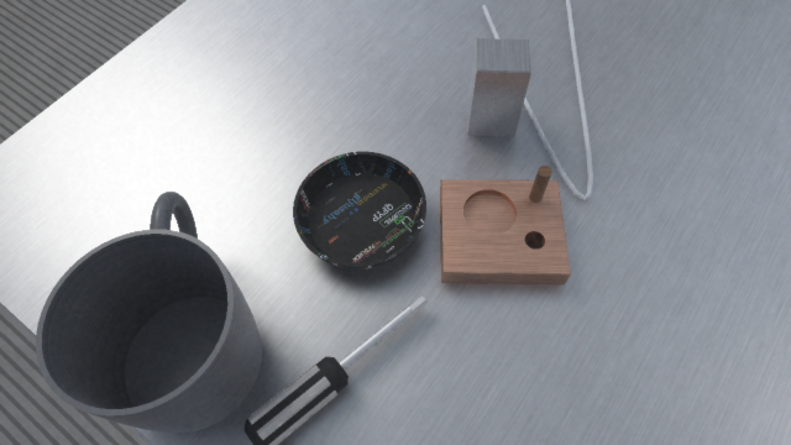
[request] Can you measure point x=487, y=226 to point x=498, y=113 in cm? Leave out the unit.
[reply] 7.8
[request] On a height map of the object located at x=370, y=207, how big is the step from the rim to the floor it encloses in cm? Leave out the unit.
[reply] 1.4
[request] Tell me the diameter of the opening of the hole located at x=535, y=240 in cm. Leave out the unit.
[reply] 1.2
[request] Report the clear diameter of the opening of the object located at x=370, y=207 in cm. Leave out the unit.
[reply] 7.6
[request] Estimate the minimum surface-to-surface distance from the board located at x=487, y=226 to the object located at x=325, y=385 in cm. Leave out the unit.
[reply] 1.7
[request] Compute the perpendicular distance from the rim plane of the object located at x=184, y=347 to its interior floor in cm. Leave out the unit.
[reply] 7.2
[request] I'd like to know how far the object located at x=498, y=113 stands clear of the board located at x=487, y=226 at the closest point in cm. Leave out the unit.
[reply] 4.4
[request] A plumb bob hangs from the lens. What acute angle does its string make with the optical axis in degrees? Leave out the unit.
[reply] 29
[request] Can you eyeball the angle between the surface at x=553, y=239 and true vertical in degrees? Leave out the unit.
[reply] 90
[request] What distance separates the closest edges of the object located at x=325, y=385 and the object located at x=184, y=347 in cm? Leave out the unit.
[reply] 1.0
